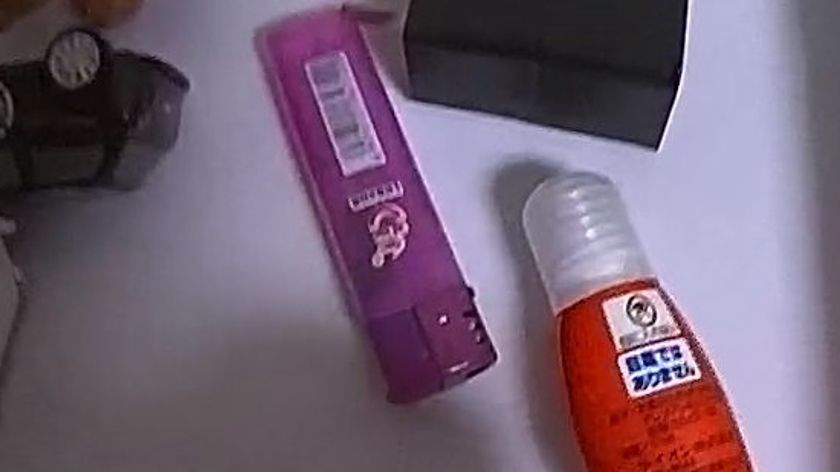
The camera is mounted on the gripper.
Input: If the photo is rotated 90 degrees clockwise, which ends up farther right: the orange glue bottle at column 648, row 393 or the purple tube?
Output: the purple tube
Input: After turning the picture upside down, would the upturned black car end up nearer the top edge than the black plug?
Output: yes
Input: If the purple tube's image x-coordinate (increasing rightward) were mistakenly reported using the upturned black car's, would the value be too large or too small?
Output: too small
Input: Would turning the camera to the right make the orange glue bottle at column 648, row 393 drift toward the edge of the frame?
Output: no
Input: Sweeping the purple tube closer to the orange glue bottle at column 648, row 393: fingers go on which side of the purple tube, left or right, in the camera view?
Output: left
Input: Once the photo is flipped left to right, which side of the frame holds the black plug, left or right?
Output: left
